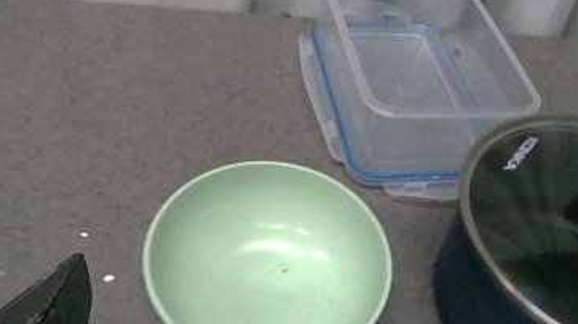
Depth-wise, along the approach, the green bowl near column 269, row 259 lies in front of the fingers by 23.1 centimeters.
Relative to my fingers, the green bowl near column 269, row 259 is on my left.
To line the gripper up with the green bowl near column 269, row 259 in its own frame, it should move 2.2 centimeters to the left and 20.4 centimeters down.
